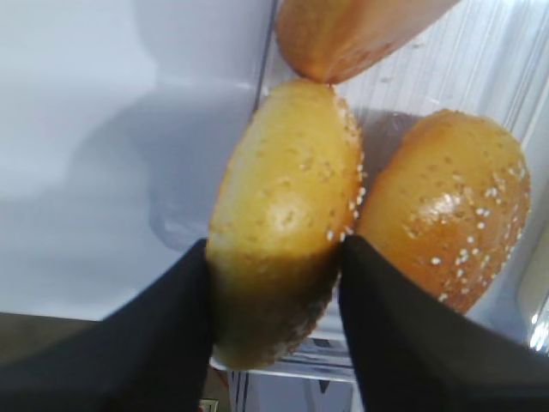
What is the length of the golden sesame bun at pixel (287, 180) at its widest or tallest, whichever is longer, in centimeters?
8.1

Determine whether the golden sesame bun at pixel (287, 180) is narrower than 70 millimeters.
Yep

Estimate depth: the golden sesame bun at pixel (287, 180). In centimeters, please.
9.7

